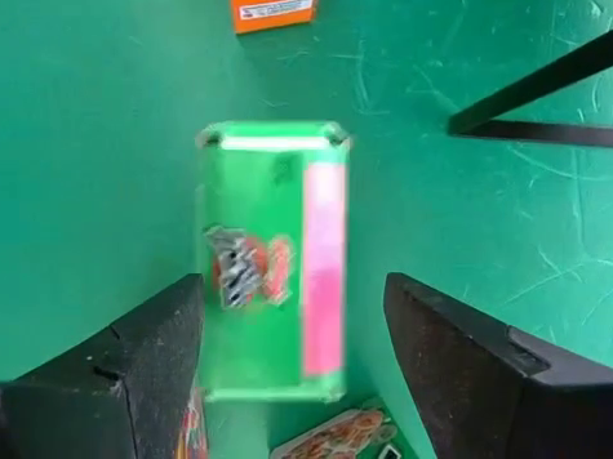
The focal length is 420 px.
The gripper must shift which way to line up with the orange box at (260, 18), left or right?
Left

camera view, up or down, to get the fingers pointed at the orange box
Up

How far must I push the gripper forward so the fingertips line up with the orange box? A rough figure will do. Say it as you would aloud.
Fourteen centimetres

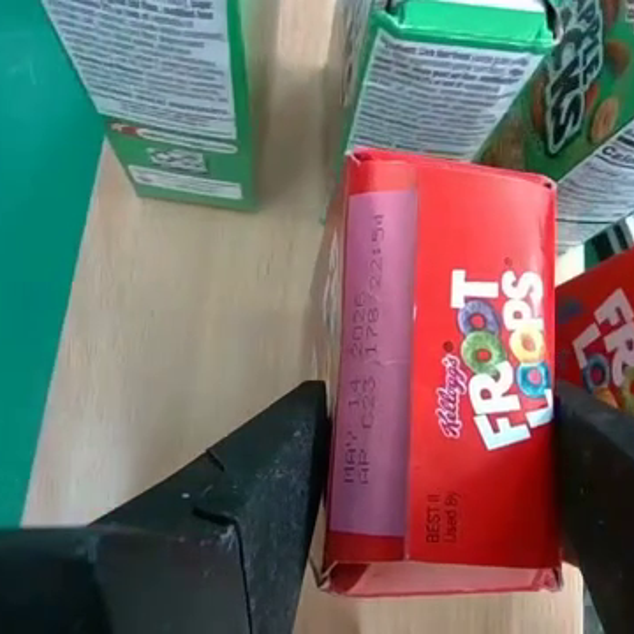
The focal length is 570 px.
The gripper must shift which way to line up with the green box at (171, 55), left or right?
Left

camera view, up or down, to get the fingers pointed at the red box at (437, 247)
Up

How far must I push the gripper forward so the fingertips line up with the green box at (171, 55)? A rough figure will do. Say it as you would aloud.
Four centimetres

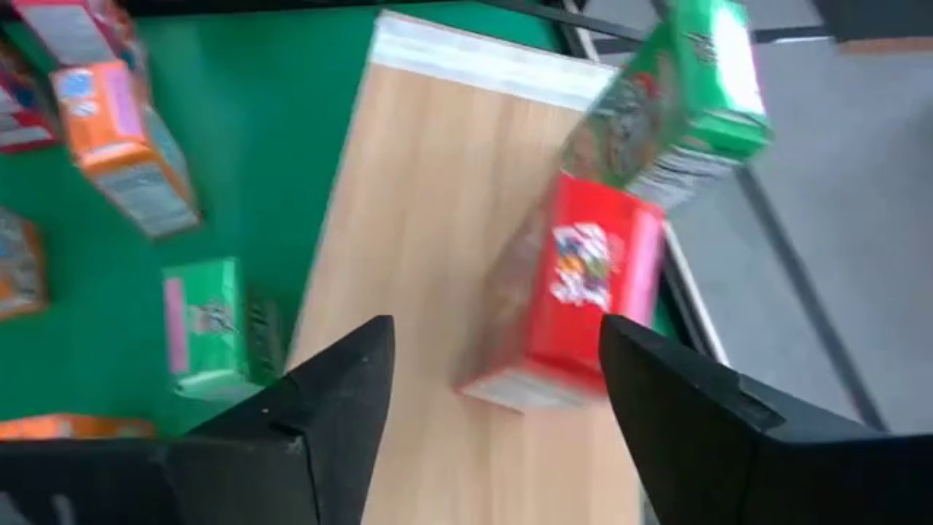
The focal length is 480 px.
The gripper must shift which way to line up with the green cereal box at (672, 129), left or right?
Right

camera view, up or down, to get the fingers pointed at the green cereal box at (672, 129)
Up

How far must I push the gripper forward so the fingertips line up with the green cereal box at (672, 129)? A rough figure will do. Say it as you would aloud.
Eleven centimetres

